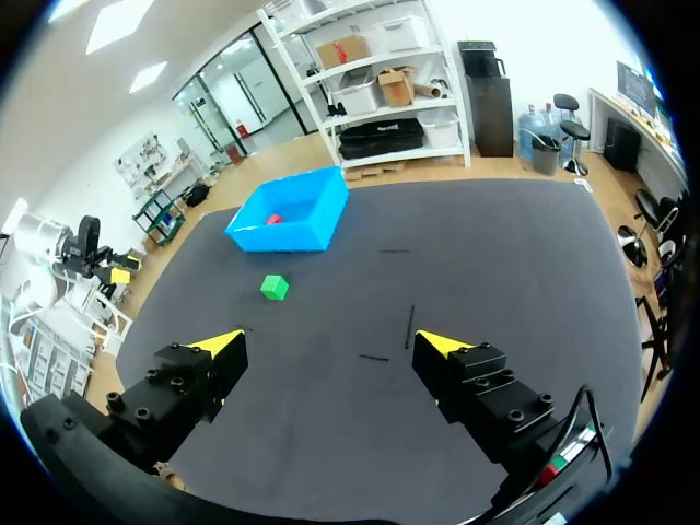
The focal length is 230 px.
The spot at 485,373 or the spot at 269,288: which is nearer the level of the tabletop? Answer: The spot at 269,288.
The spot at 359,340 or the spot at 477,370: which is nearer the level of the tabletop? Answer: The spot at 359,340.
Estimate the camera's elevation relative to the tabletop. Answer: Around 26.6 centimetres.
